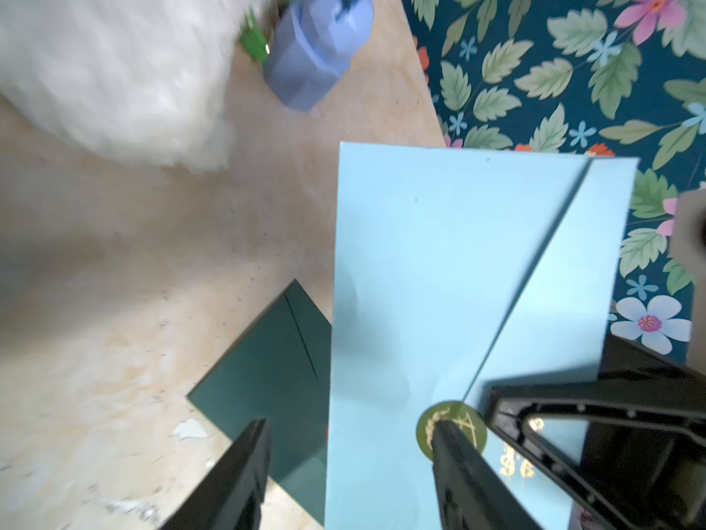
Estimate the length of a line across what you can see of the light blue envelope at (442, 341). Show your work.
True size ≈ 9.8 cm
Endpoints: (332, 336), (601, 349)
Apparent size = √((601 − 332)² + (349 − 336)²) = 269 px
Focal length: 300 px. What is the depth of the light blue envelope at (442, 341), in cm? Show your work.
Depth = focal length × true size / apparent size = 300 × 9.8 / 269 = 10.9 cm
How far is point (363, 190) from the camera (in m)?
0.104
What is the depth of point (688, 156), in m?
0.348
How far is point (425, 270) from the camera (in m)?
0.107
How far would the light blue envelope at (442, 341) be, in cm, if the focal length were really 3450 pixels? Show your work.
Depth = focal length × true size / apparent size = 3450 × 9.8 / 269 = 125.7 cm
